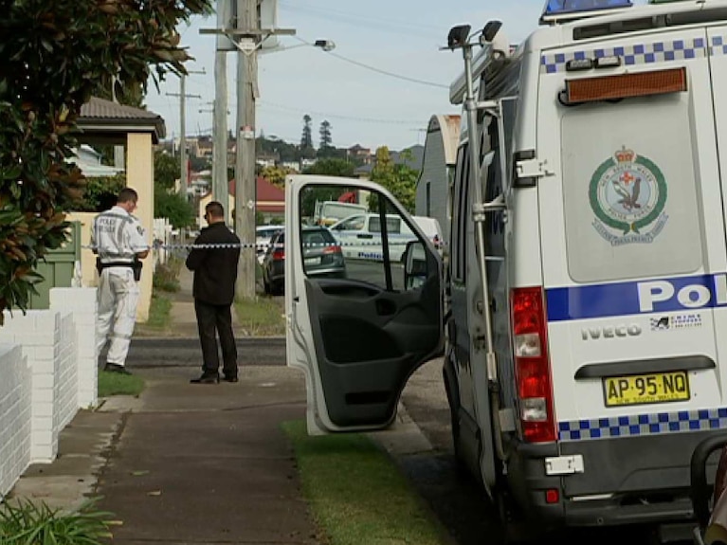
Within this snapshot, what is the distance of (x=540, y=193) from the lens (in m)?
6.60

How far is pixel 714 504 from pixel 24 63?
11.9 ft

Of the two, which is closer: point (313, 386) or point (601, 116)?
point (601, 116)

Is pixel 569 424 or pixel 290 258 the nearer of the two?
pixel 569 424

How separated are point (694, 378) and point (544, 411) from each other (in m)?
0.70

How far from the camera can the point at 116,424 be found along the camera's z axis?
12217 mm

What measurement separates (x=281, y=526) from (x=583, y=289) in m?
2.70

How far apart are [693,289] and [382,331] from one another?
374cm

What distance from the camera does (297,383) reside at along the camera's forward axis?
15.4 metres

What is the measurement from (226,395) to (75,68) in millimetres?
8191

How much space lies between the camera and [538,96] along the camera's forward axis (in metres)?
6.63

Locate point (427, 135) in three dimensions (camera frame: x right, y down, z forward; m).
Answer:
(1.24, -2.65, 27.99)

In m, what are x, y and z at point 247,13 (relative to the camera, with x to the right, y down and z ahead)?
(-2.02, -4.53, 25.43)

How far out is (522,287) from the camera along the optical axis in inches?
260

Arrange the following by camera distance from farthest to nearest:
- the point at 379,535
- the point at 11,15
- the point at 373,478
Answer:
the point at 373,478 → the point at 379,535 → the point at 11,15

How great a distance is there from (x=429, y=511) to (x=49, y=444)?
289 cm

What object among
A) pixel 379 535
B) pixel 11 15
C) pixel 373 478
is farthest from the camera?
pixel 373 478

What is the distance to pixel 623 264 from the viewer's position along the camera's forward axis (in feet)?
21.7

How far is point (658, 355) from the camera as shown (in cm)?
661

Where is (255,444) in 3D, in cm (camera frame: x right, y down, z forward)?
(-85, 135, 1143)

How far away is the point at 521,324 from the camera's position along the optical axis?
21.8 ft

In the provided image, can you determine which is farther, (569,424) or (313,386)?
(313,386)

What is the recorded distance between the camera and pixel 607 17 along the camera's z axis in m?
6.66
